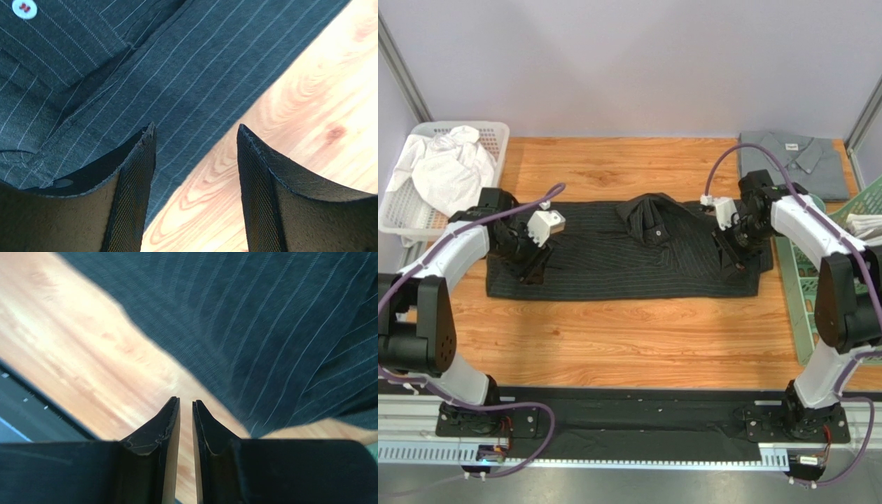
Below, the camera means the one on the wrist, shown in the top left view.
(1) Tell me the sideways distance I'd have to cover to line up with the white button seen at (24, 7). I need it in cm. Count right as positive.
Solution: -9.1
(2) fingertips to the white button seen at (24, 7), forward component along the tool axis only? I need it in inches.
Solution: 2.0
